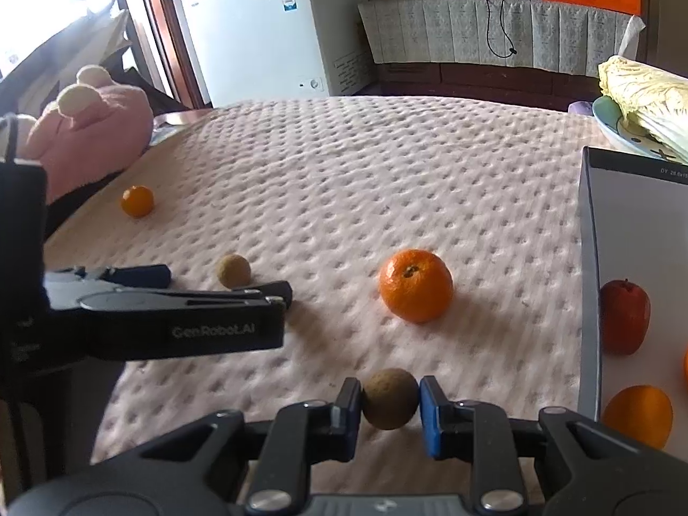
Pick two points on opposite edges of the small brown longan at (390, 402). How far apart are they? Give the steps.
Physical span ≈ 2.2 cm
Edges: (389, 368), (392, 430)
Span in the image = sqrt((392 - 389)^2 + (430 - 368)^2) = 62 px
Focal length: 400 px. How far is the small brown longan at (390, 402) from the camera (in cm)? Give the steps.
Depth = focal length * physical span / span in the image = 400 * 2.2 / 62 = 14.2 cm
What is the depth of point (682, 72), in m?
1.278
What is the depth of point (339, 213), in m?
0.294
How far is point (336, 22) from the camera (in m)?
1.517
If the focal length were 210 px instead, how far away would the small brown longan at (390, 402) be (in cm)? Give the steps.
Depth = focal length * physical span / span in the image = 210 * 2.2 / 62 = 7.5 cm
